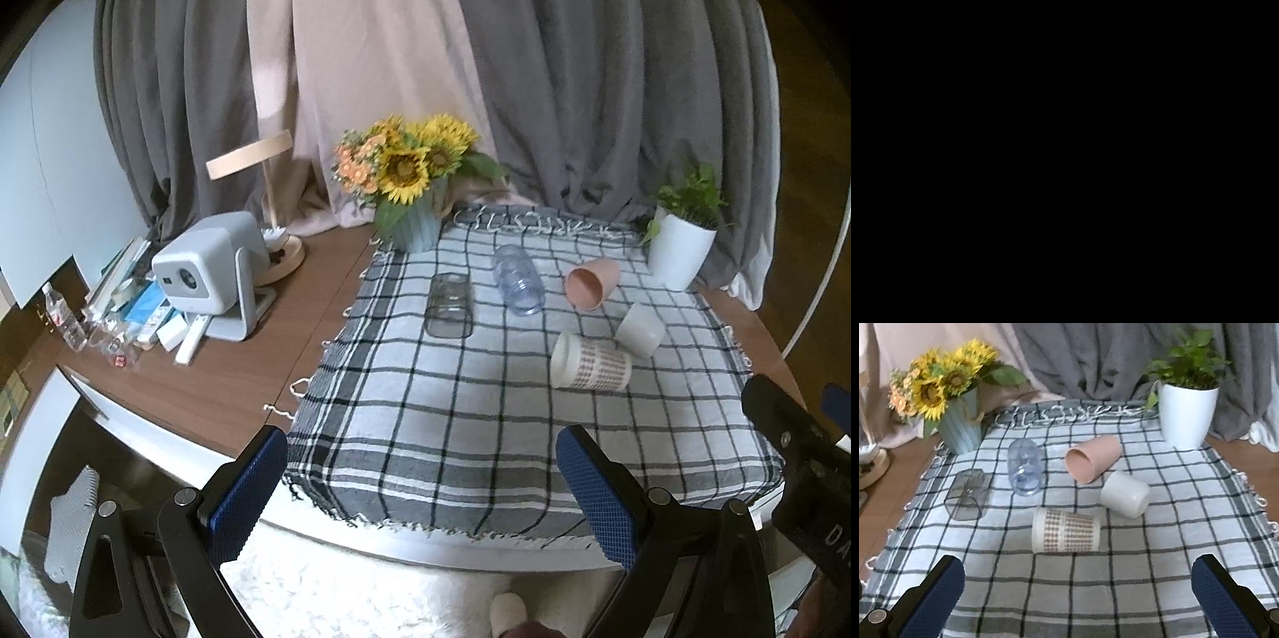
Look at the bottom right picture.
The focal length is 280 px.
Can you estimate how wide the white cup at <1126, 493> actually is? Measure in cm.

Probably around 7.7 centimetres.

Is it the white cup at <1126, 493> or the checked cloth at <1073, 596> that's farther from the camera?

The white cup lies farther out.

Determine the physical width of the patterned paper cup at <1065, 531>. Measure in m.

Approximately 0.061 metres.

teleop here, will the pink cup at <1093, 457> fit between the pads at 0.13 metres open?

Yes.

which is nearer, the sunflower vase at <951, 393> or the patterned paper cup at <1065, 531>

The patterned paper cup is closer to the camera.

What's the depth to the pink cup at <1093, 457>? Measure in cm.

Approximately 50.2 centimetres.

